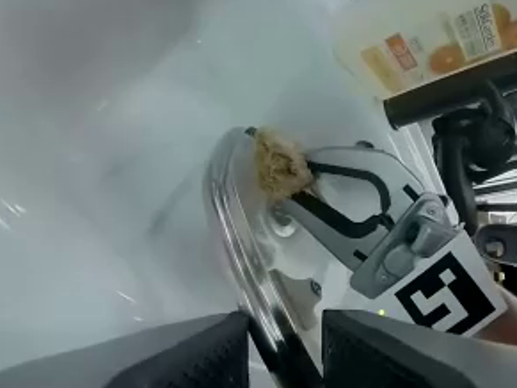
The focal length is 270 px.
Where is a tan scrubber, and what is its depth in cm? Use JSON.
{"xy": [285, 173], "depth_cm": 20.6}
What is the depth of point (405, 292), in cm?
17.0
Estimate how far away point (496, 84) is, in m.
0.216
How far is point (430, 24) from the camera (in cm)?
18.0
